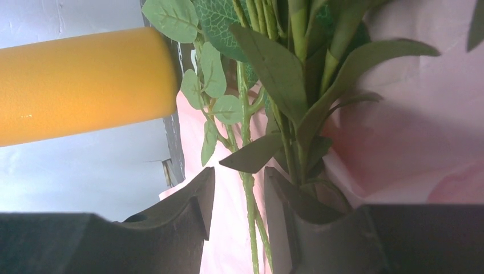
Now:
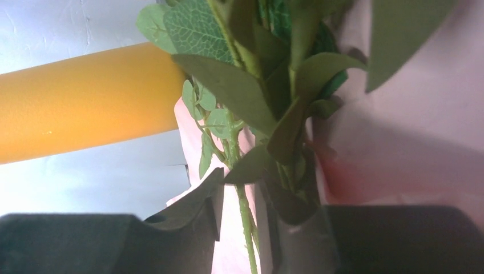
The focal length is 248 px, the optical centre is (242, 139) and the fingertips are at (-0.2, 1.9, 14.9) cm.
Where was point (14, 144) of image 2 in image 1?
out of view
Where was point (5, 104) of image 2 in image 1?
out of view
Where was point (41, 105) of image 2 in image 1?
[21, 86]
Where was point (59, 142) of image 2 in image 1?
[38, 127]
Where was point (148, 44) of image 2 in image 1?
[145, 30]
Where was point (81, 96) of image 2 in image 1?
[65, 79]
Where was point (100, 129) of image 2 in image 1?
[85, 113]
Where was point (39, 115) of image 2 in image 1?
[18, 96]
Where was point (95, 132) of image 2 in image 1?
[79, 116]
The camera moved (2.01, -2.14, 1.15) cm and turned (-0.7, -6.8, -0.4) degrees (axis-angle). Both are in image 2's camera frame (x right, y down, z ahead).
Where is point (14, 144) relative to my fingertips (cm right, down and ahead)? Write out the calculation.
Same point in image 1: out of view, so can't triangulate
Depth ≈ 26.1 cm
Right of the camera ≈ -24.3 cm
Down from the camera ≈ 0.5 cm
From the fingertips = (right, down, depth) − fingertips = (-24.3, 0.5, 26.1) − (-0.2, 1.9, 14.9) = (-24.1, -1.4, 11.2) cm
Between the fingers? no
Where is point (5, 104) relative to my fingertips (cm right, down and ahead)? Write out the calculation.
Same point in image 1: out of view, so can't triangulate
Depth ≈ 25.0 cm
Right of the camera ≈ -24.2 cm
Down from the camera ≈ -3.6 cm
From the fingertips = (right, down, depth) − fingertips = (-24.2, -3.6, 25.0) − (-0.2, 1.9, 14.9) = (-24.0, -5.5, 10.1) cm
Between the fingers? no
